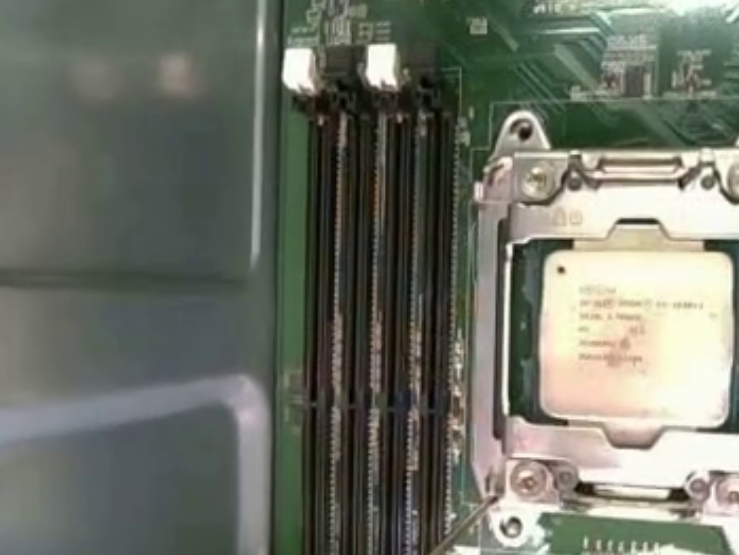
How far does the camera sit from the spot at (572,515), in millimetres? 189 millimetres.
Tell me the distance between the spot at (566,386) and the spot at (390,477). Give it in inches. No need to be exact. 2 inches.
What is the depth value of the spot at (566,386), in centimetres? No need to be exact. 18 centimetres.
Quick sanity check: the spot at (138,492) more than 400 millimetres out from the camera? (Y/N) N.
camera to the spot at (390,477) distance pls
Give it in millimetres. 205 millimetres.
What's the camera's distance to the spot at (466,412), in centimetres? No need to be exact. 20 centimetres.
